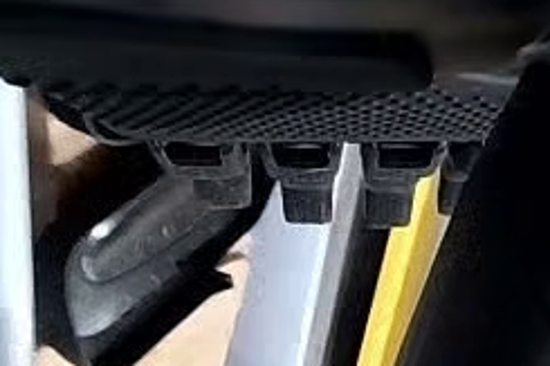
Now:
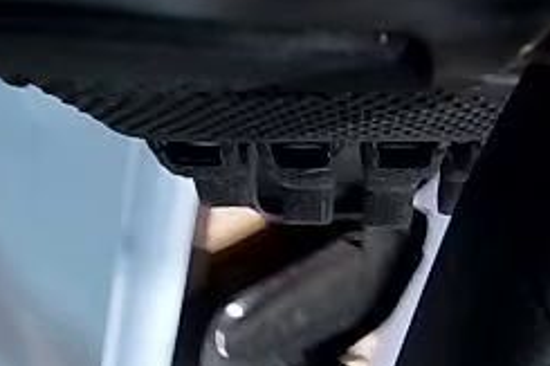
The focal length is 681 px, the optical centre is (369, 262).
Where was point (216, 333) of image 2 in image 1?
[80, 259]
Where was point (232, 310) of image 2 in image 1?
[95, 234]
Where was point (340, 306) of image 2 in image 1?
[209, 212]
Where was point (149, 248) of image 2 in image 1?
out of view
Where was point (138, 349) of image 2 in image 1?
out of view
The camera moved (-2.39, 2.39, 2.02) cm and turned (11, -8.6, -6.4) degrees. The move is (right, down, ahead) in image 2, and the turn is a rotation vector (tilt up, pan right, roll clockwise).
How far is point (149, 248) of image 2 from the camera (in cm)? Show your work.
Same point in image 1: out of view, so can't triangulate
Depth by eye ≈ 35.2 cm
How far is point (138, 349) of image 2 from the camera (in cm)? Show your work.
Same point in image 1: out of view, so can't triangulate
Depth by eye ≈ 36.7 cm
